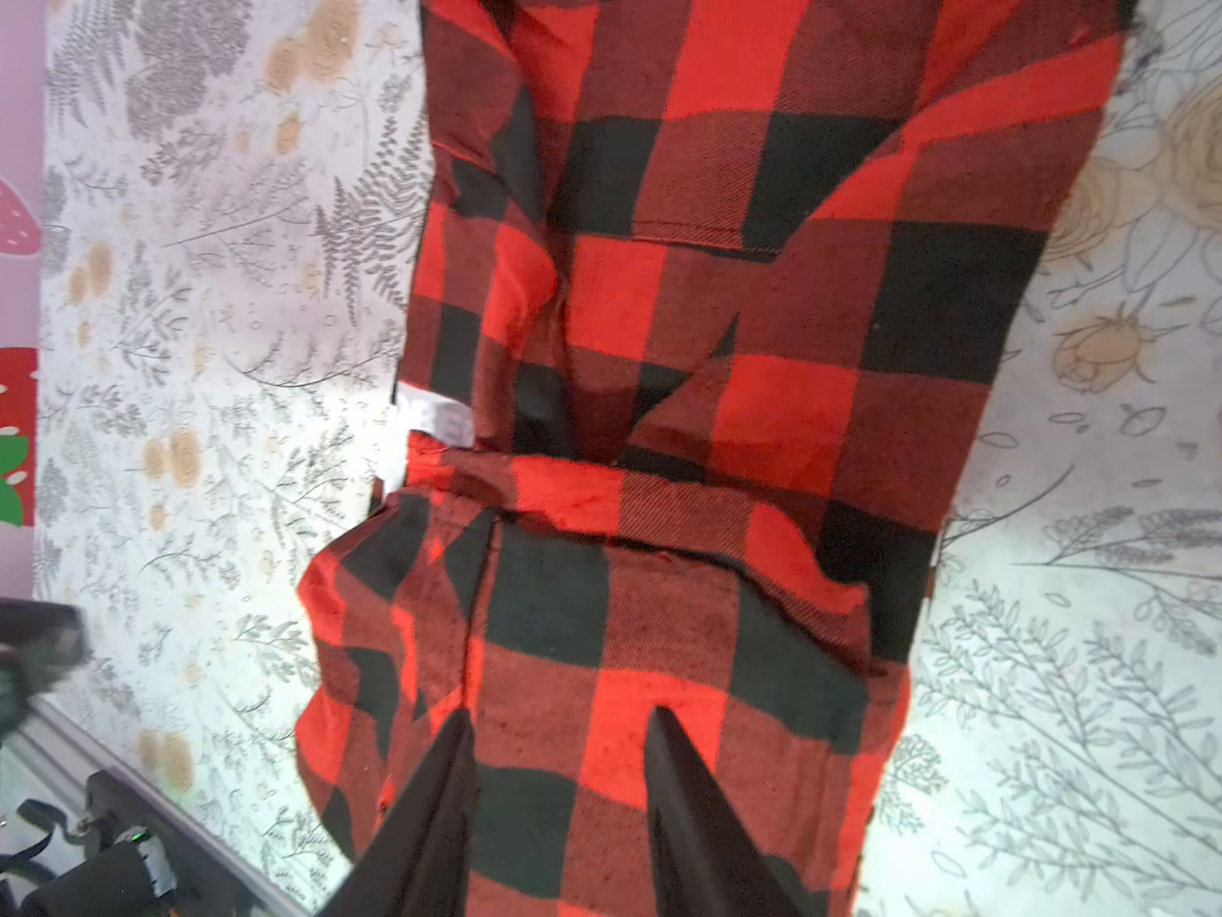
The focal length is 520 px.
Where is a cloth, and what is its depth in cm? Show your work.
Location: (749, 199)
Edges: (399, 373), (951, 491)
Apparent size = sqrt((951 - 399)**2 + (491 - 373)**2) = 564 px
Actual size ~ 20.5 cm
Distance = focal length * actual size / apparent size = 520 * 20.5 / 564 = 18.9 cm
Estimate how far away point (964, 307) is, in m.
0.142
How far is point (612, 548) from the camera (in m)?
0.160
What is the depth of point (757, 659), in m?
0.144
